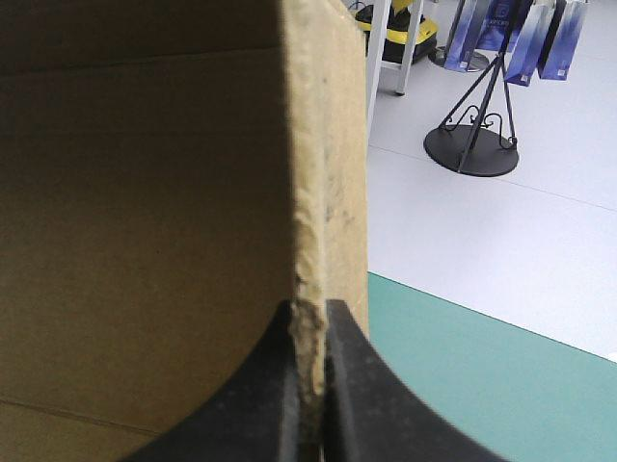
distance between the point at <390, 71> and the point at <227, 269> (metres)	3.4
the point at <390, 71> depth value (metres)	3.4
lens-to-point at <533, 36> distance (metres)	2.4
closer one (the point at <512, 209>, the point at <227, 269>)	point at <227, 269>
